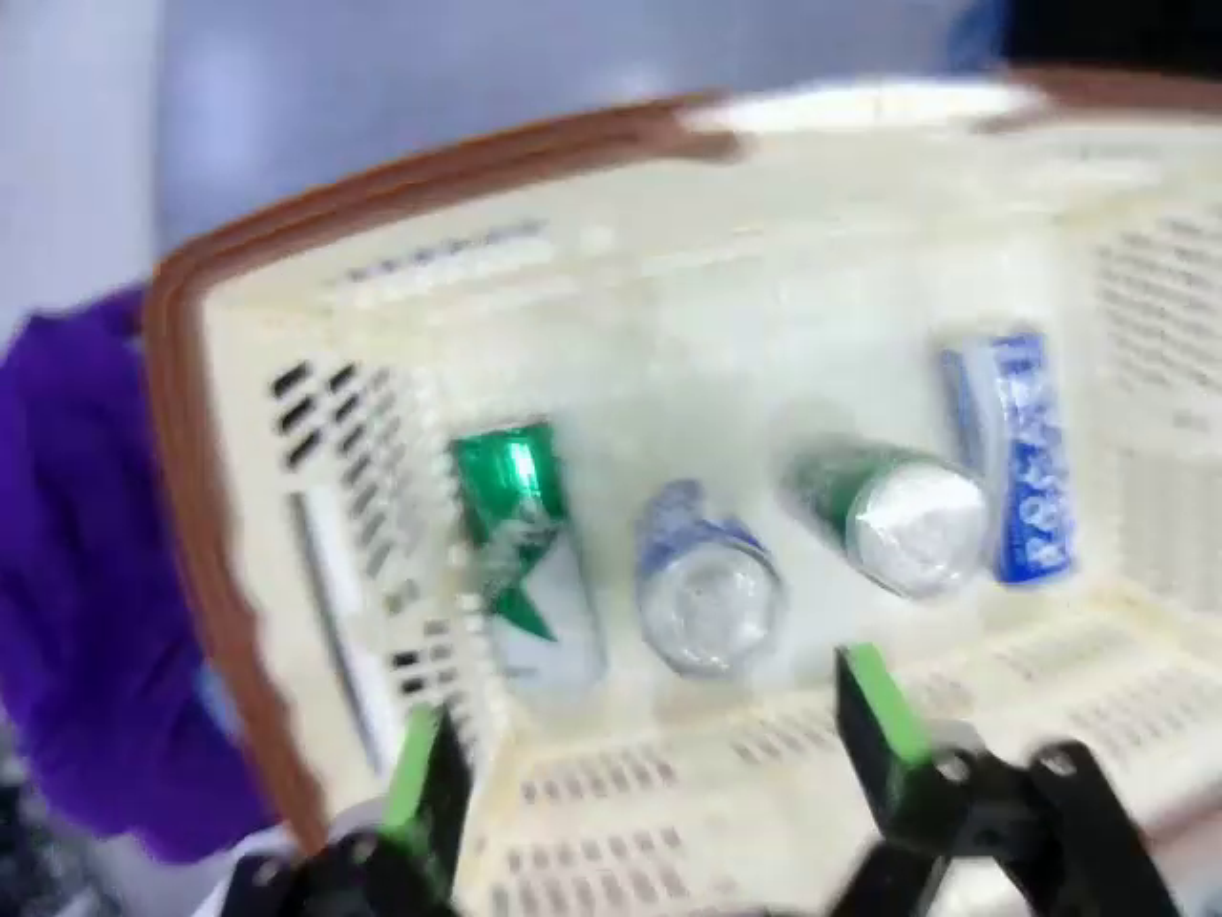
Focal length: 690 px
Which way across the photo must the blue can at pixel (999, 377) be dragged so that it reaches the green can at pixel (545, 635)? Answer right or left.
Left

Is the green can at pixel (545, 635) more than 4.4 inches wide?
No

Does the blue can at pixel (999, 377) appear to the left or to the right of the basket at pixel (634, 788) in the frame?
Right

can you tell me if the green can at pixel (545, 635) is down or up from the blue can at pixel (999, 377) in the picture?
Down

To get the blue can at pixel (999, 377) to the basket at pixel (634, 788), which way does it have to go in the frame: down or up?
Down

